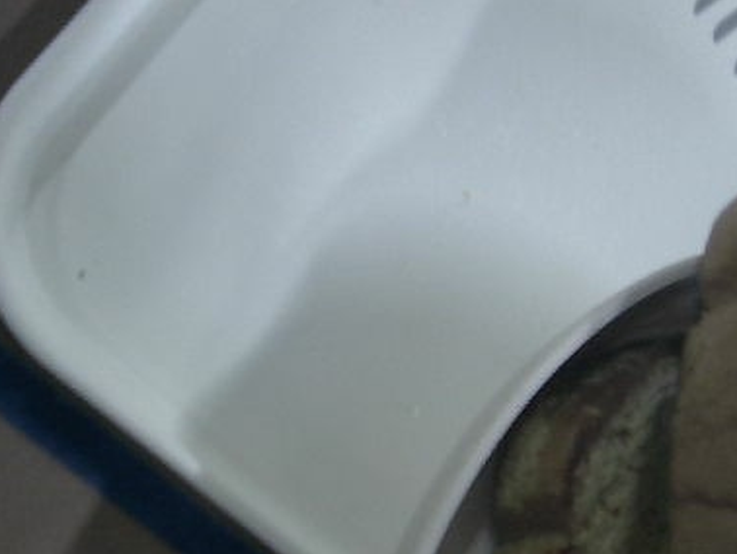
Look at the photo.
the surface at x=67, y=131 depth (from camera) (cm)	16.4
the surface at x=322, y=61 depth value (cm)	19.6
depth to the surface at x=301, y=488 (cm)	18.7
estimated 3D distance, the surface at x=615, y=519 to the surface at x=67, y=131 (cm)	11.7
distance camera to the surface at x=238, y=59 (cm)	18.5
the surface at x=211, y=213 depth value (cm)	18.0
